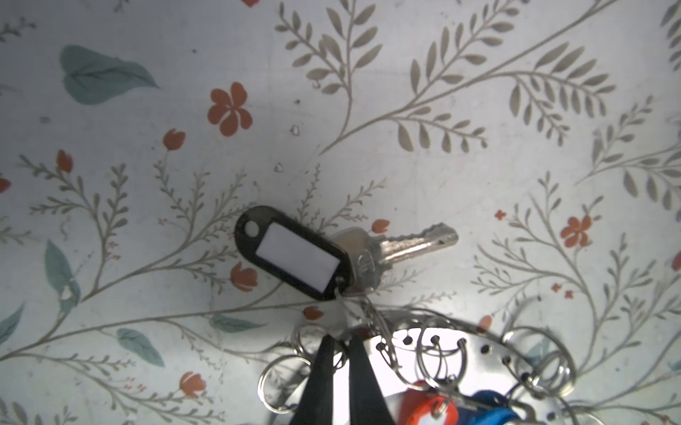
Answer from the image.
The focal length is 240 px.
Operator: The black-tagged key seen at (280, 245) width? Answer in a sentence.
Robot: The real-world width of the black-tagged key seen at (280, 245) is close to 22 millimeters.
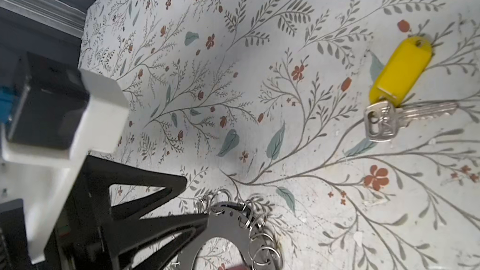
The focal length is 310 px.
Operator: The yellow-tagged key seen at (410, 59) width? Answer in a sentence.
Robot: The real-world width of the yellow-tagged key seen at (410, 59) is close to 21 millimeters.
